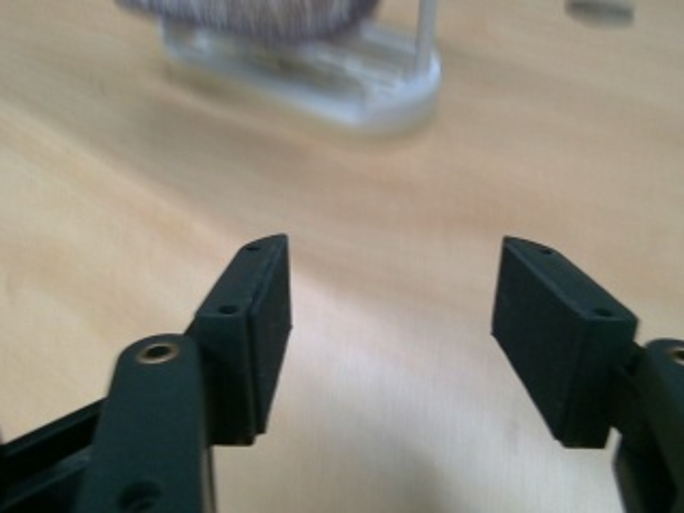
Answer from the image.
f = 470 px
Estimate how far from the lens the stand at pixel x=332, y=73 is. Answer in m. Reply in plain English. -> The stand at pixel x=332, y=73 appears at a camera distance of 0.254 metres.
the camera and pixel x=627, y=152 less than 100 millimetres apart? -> Nope.
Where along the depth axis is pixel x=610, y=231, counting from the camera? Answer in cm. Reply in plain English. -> In camera coordinates, pixel x=610, y=231 has a depth of 19.5 centimetres.
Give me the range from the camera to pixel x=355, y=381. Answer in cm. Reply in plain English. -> The z-distance from the camera to pixel x=355, y=381 is 15.3 centimetres.
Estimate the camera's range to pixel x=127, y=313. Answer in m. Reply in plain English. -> In camera coordinates, pixel x=127, y=313 has a depth of 0.171 metres.
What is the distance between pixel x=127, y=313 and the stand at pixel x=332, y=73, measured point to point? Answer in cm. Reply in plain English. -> A string stretched from pixel x=127, y=313 to the stand at pixel x=332, y=73 would measure 16.4 centimetres.
